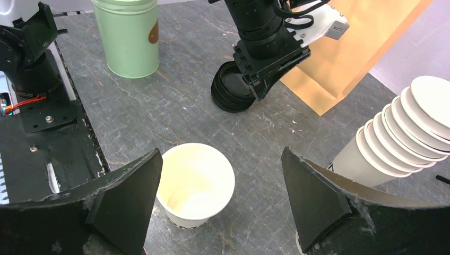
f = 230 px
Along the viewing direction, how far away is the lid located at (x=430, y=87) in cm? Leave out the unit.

26.1

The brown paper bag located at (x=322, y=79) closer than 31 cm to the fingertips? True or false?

False

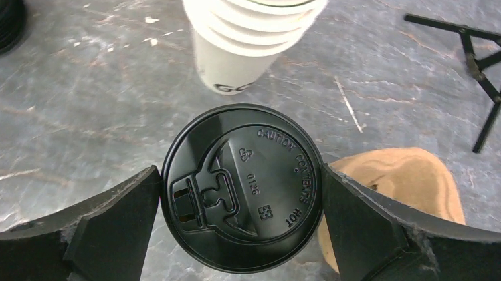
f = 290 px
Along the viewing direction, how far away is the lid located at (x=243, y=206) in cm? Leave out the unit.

14.0

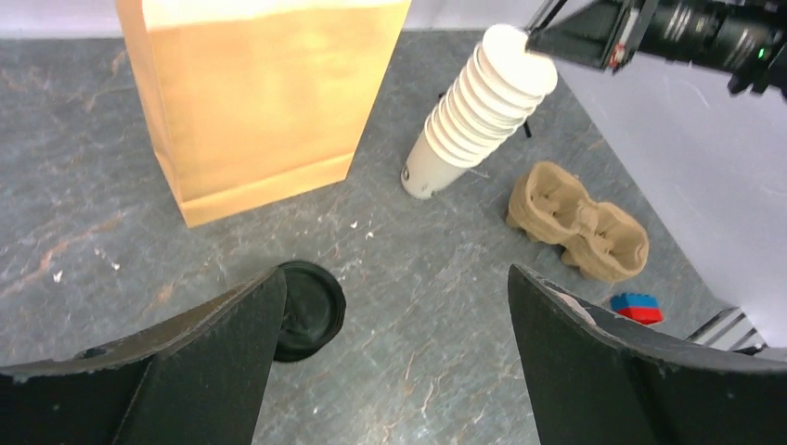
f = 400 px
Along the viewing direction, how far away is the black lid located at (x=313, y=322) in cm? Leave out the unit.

40.6

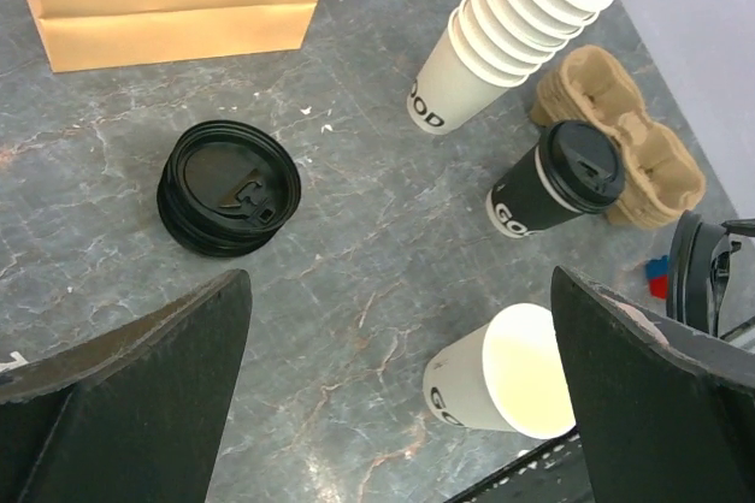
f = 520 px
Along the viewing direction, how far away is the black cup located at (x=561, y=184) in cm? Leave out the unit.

43.4

